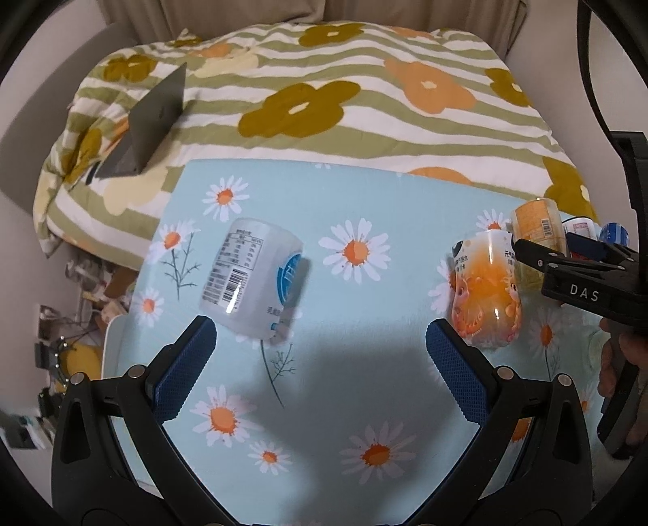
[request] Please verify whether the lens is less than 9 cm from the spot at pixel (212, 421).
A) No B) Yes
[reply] A) No
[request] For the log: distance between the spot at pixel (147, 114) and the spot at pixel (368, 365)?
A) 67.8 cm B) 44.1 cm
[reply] A) 67.8 cm
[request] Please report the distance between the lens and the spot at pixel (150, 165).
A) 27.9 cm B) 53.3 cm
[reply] B) 53.3 cm
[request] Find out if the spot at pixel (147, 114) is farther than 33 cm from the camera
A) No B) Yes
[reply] B) Yes
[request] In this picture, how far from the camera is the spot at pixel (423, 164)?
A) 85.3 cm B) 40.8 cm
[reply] B) 40.8 cm
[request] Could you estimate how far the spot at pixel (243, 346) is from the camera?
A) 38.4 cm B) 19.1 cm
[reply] B) 19.1 cm
